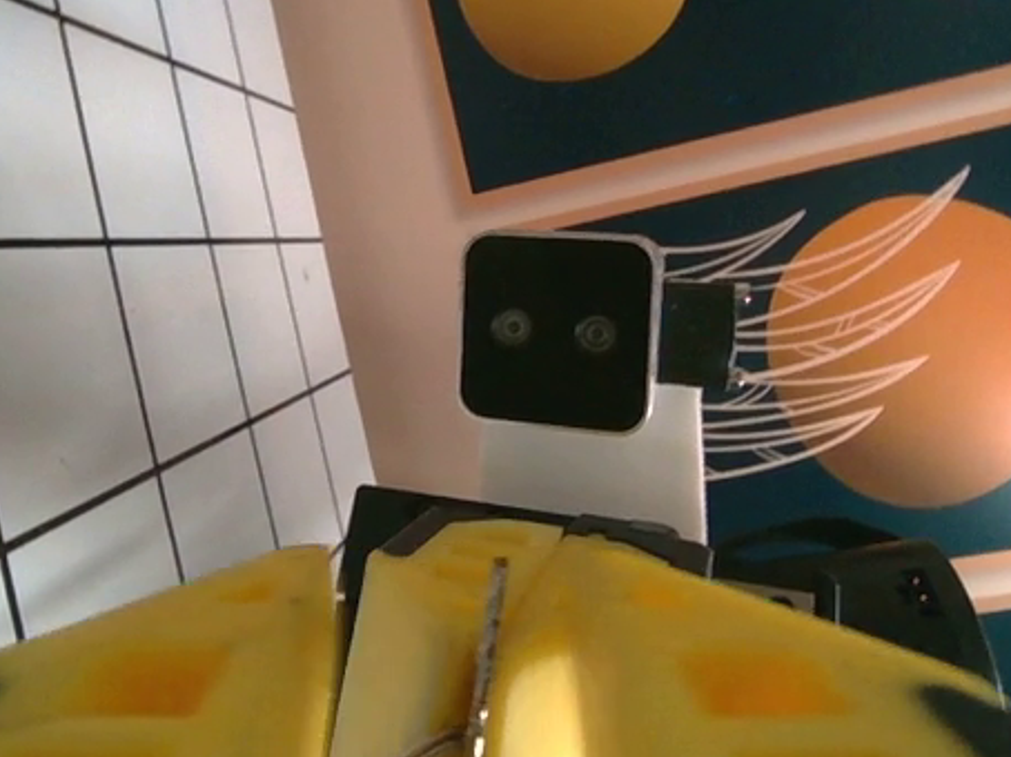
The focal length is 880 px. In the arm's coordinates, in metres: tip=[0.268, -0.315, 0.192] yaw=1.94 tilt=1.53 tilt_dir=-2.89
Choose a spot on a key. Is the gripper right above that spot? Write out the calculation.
Key: pixel (488, 644)
Where the gripper would land: left of the picture
Offset right in the picture ≈ 0.014 m
Offset up in the picture ≈ 0.002 m
Picture right, in the arm's axes = (cos(yaw), sin(yaw)) = (cos(1.94), sin(1.94)) = (-0.361, 0.933)
Picture up, in the arm's axes = (-sin(yaw), cos(yaw)) = (-0.933, -0.361)
Move = offset right · picture right + offset up · picture up = 0.014 · (-0.361, 0.933) + 0.002 · (-0.933, -0.361) = (-0.007, 0.012) m
Goal = tip + move = (0.268, -0.315) + (-0.007, 0.012) = (0.261, -0.303) m
Distance to move = √((-0.007)² + 0.012²) = 0.014 m
Lined up (within 0.02 m)? 0.014 < 0.02, so yes
